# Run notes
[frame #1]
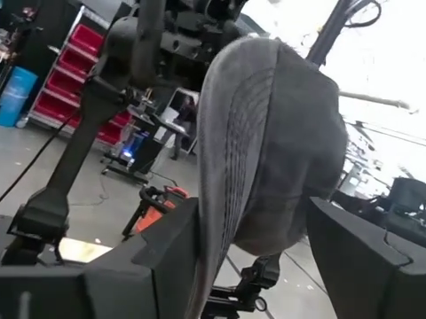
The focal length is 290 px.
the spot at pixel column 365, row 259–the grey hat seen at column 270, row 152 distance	5.5 centimeters
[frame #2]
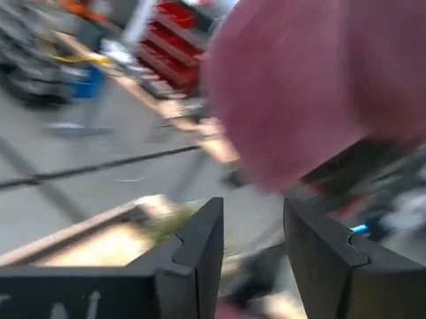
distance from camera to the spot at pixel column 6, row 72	285.9 centimeters
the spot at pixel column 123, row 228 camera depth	73.7 centimeters
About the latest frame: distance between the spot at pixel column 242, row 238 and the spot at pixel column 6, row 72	280.2 centimeters
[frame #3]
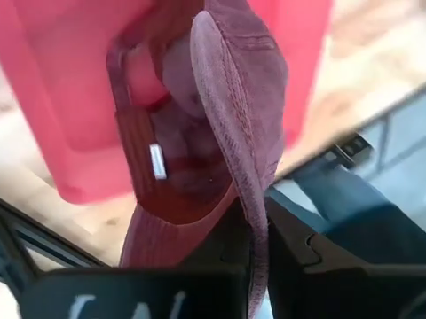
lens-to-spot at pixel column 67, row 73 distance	26.0 centimeters
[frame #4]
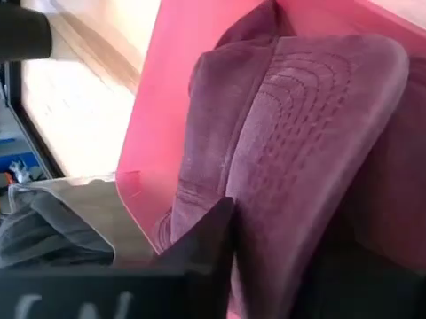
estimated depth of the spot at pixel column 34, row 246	23.7 centimeters
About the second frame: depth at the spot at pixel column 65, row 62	285.0 centimeters
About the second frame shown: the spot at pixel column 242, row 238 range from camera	282.8 centimeters
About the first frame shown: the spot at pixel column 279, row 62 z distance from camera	10.6 centimeters
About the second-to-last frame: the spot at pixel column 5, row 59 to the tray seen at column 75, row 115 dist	6.9 centimeters
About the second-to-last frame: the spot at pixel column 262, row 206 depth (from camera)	8.6 centimeters
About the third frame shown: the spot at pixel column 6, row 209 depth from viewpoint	30.8 centimeters
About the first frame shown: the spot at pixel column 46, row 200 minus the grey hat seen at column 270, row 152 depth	42.2 centimeters
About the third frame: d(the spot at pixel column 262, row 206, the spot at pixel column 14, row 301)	44.5 centimeters
